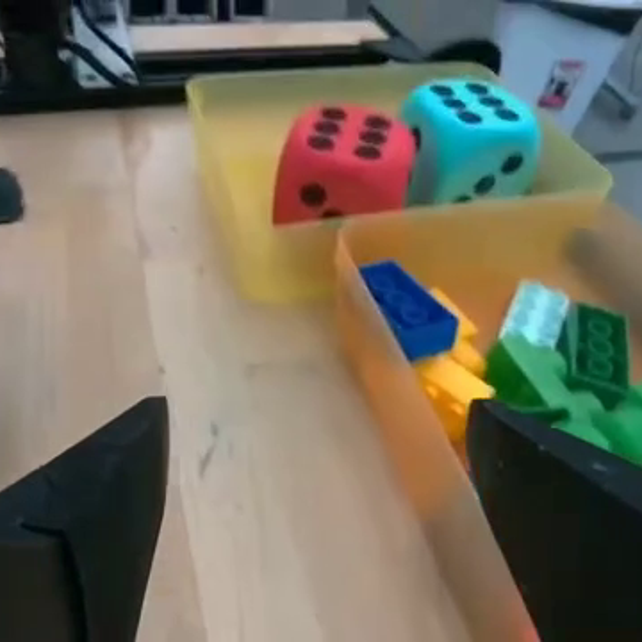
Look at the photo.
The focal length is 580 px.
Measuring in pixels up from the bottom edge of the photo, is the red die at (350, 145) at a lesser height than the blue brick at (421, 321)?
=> no
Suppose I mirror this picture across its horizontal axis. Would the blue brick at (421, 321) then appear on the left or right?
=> right
